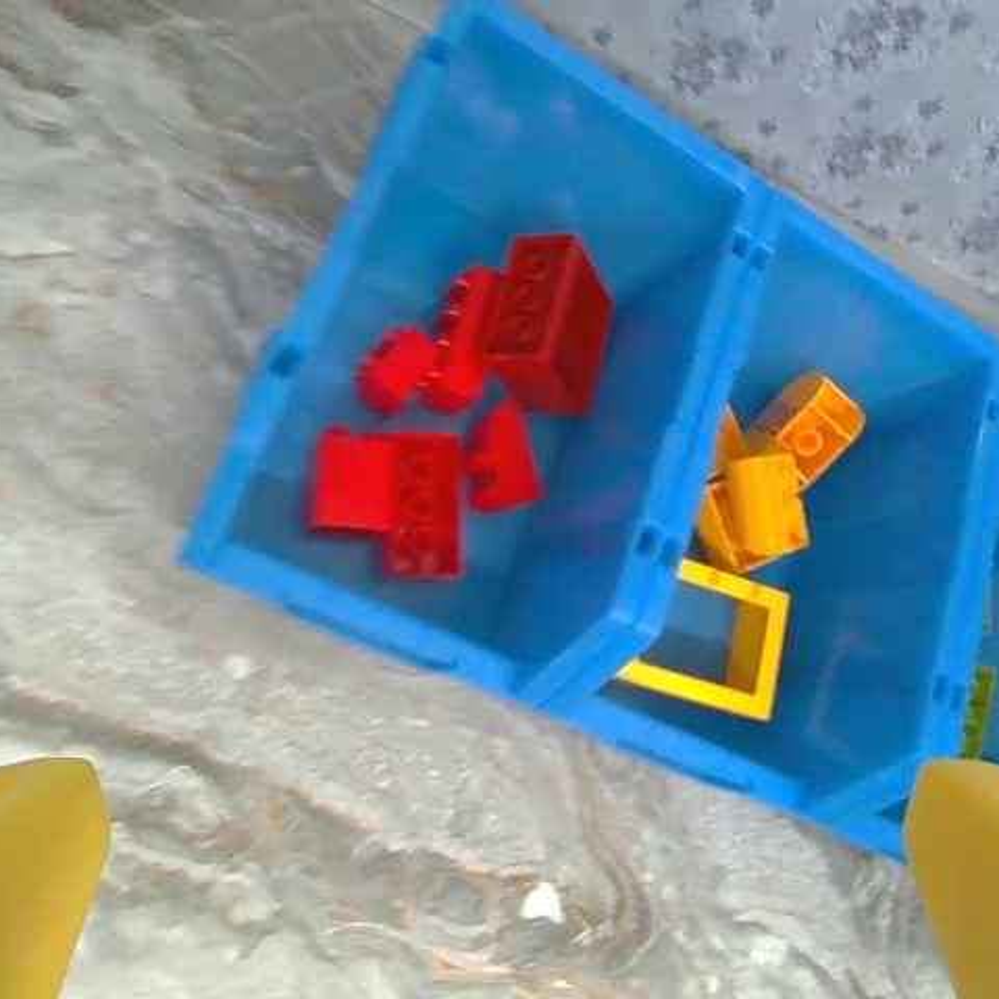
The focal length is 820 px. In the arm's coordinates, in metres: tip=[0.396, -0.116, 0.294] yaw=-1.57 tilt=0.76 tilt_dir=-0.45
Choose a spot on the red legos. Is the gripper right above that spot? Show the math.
Red legos: at (500, 460)
Going straight down, the gripper lands at: (253, 717)
Error right in the image ≈ 0.097 m
Error up in the image ≈ 0.113 m
Image right, in the arm's axes = (cos(yaw), sin(yaw)) = (cos(-1.57), sin(-1.57)) = (0.001, -1.000)
Image up, in the arm's axes = (-sin(yaw), cos(yaw)) = (1.000, 0.001)
Move = error right * image right + error up * image up = 0.097 * (0.001, -1.000) + 0.113 * (1.000, 0.001) = (0.113, -0.097) m
New position = tip + move = (0.396, -0.116) + (0.113, -0.097) = (0.509, -0.213) m
Distance to move = sqrt(0.113^2 + (-0.097)^2) = 0.149 m
Lined up (within 0.02 m)? 0.149 >= 0.02, so no
